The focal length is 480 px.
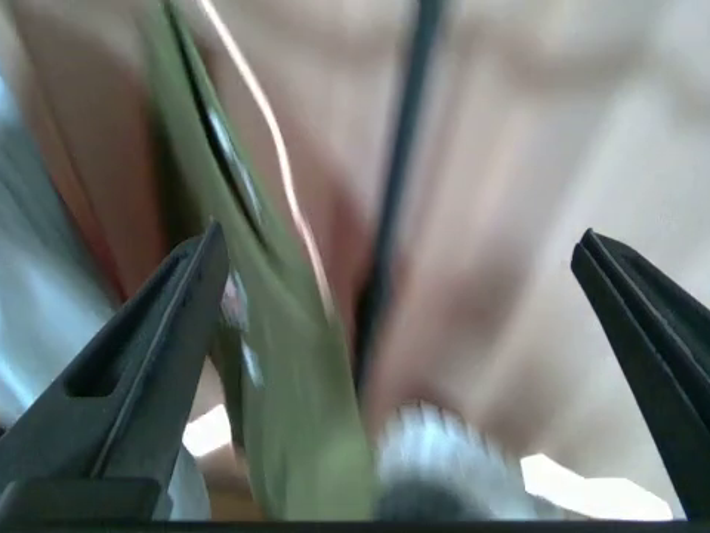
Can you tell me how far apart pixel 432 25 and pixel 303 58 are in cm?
11.8

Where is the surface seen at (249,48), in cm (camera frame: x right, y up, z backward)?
(-9.4, 19.6, -43.1)

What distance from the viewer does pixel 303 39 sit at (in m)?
0.422

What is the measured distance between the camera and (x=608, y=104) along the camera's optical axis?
1.474 ft

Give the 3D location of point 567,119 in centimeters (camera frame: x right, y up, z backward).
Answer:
(21.0, 14.5, -46.2)

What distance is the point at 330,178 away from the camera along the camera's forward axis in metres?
0.543

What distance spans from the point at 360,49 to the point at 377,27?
0.084 feet

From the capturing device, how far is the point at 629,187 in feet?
1.740

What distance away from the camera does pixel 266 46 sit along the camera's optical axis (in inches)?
16.90

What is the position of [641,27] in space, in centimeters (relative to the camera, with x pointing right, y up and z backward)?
(24.3, 20.3, -39.3)

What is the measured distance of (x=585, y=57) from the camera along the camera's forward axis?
414mm

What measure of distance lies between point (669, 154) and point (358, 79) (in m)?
0.341

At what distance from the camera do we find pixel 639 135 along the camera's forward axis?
18.81 inches

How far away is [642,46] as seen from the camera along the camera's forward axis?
40.6 centimetres

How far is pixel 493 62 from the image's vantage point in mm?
422
